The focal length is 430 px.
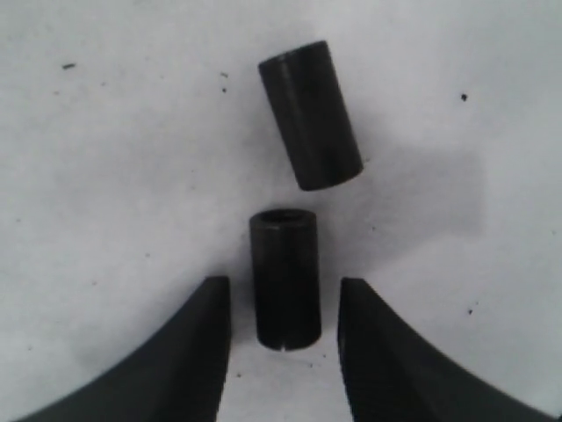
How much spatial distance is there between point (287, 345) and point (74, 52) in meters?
0.089

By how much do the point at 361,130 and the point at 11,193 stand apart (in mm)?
91

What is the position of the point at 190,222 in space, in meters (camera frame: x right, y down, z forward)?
(-0.025, 0.008, 0.117)

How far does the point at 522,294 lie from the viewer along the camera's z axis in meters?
0.149

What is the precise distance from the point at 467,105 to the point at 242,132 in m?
0.068

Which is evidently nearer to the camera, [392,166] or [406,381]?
[406,381]

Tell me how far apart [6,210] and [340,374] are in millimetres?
105

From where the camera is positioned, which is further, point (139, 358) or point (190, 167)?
point (190, 167)

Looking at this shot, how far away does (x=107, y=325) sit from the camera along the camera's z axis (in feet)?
0.384

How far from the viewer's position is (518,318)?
15.1 cm

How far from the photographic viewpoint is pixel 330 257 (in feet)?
0.424

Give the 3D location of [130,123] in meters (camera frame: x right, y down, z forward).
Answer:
(-0.038, -0.017, 0.109)

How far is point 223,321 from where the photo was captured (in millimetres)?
106

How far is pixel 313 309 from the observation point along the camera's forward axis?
0.114m

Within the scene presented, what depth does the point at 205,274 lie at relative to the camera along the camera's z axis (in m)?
0.121

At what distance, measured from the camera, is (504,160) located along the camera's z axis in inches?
5.41

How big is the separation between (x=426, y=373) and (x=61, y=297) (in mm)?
90

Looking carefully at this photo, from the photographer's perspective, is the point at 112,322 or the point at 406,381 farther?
the point at 112,322

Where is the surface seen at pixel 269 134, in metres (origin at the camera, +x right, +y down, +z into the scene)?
(-0.003, -0.016, 0.118)

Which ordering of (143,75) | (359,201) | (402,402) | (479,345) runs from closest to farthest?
(402,402) < (143,75) < (359,201) < (479,345)

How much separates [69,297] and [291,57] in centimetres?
8.3

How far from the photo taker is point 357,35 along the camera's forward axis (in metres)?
0.119

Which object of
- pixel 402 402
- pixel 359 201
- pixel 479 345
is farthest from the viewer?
pixel 479 345
